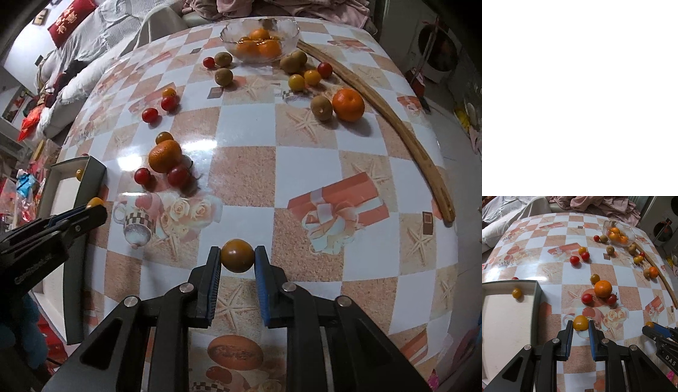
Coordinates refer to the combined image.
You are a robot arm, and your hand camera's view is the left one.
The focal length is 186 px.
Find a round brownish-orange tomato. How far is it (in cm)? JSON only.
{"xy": [238, 256], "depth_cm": 11.1}
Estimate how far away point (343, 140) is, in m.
0.17
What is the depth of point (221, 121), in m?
0.20
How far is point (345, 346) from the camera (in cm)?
4.0
